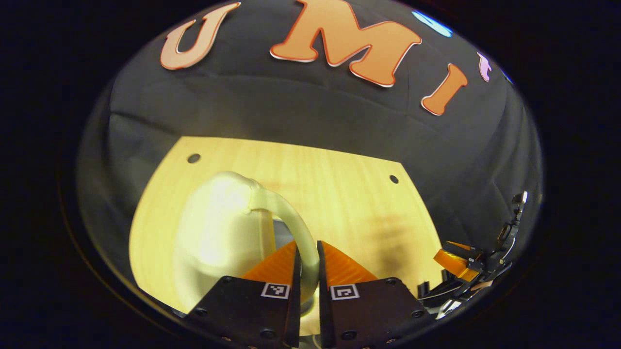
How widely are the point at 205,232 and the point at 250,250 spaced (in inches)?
1.84

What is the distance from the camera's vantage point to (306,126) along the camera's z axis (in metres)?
0.531

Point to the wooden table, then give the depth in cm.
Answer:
(349,203), 51.0 cm

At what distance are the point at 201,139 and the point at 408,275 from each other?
3.366 ft

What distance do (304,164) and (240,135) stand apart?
0.946 ft

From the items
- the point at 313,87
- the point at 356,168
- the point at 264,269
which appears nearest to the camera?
the point at 264,269

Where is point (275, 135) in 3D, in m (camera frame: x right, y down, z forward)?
(-0.134, -0.185, 0.568)

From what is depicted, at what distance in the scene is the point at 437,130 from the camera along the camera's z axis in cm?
45.1

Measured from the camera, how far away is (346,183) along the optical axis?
1.885ft

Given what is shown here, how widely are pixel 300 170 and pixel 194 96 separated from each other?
505mm

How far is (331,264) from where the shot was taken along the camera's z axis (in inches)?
3.48

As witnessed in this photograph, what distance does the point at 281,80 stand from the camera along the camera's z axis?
0.352 meters

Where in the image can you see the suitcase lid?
(218, 232)

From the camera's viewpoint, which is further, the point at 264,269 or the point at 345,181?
the point at 345,181

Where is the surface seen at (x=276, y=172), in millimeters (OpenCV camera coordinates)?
(-118, -22, 539)

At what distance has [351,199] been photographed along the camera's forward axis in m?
0.526

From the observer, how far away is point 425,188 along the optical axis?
2.888ft

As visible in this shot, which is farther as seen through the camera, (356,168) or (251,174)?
(356,168)

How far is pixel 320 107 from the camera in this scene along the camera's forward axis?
0.452 meters
